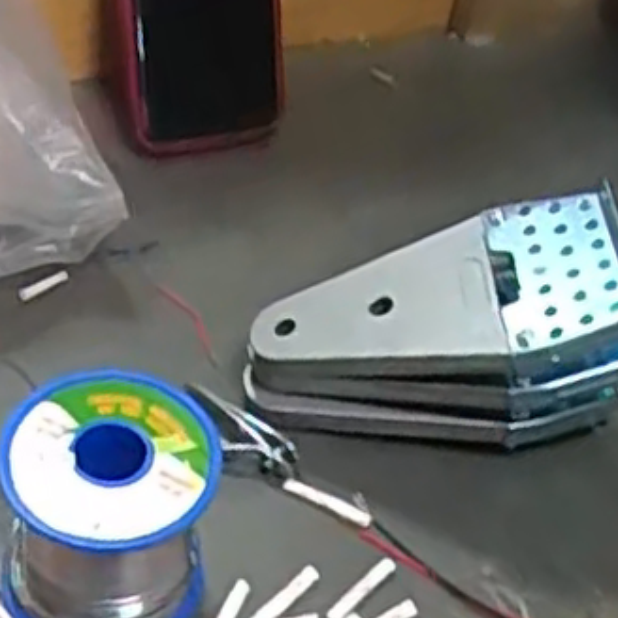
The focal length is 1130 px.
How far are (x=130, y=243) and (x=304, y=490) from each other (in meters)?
0.147

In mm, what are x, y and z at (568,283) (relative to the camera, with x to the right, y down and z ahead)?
(90, -9, 400)

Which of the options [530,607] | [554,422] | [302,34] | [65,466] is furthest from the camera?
[302,34]

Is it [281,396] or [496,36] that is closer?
[281,396]

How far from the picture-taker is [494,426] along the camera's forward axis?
0.427 meters

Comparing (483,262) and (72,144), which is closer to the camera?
(483,262)

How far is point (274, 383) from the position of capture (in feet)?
1.419

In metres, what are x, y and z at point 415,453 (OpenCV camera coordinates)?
(0.041, 0.055, 0.440)

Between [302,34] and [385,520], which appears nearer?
[385,520]

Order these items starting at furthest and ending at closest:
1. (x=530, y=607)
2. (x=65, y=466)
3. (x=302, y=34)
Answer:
(x=302, y=34) > (x=530, y=607) > (x=65, y=466)

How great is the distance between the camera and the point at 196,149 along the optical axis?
56.2 cm

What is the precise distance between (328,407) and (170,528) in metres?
0.121

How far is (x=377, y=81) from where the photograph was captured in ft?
2.150

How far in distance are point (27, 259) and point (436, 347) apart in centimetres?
17.6

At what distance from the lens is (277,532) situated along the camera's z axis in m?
0.403

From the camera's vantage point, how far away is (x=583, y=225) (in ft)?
1.351

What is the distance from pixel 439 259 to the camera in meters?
0.425

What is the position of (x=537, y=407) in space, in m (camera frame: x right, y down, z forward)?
(0.083, 0.036, 0.417)

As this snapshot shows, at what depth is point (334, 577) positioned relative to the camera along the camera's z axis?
392mm

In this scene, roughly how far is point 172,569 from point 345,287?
12.4 cm

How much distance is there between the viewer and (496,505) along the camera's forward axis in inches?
16.82

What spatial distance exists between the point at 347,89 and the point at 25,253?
246mm

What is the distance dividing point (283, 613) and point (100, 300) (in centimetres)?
16.5
